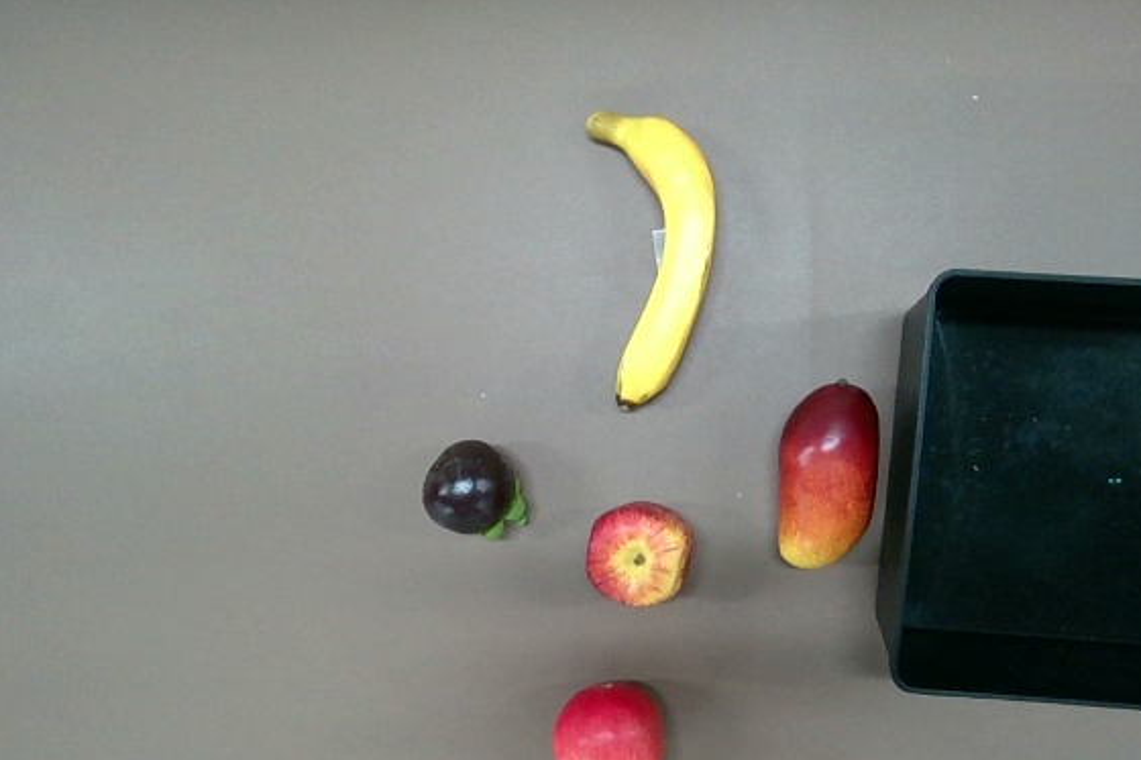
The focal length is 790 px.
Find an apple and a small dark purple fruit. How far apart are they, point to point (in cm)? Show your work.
Apple: pixel (638, 547), depth ≈ 49.8 cm
Small dark purple fruit: pixel (471, 485), depth ≈ 50.4 cm
Offset across the image ≈ 11.3 cm
Depth offset = 50.4 − 49.8 = 0.6 cm
Total distance = √(offset across the image² + depth offset²) = √(11.3² + 0.6²) = 11.3 cm
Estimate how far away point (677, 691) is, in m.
0.572
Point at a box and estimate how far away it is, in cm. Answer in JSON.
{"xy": [1091, 522], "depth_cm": 53.3}
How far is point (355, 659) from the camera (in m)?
0.586
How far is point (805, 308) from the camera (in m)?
0.527
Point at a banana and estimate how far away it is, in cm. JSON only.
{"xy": [657, 145], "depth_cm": 48.9}
